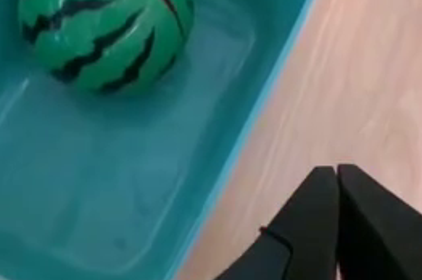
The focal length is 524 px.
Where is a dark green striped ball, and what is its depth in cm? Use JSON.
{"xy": [105, 2], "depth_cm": 16.2}
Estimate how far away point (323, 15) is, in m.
0.240
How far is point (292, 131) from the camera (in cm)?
22.4
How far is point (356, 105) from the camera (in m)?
0.232
